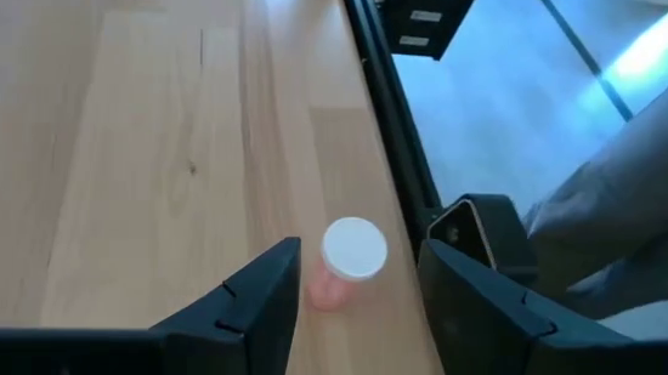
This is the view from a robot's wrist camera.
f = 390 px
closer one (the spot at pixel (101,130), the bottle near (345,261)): bottle near (345,261)
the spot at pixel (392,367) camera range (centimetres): 20.5
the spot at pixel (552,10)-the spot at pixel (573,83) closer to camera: spot at pixel (573,83)
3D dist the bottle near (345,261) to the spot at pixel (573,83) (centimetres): 209.6
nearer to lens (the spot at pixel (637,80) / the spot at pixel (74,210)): spot at pixel (74,210)
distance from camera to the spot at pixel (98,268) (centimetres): 19.4
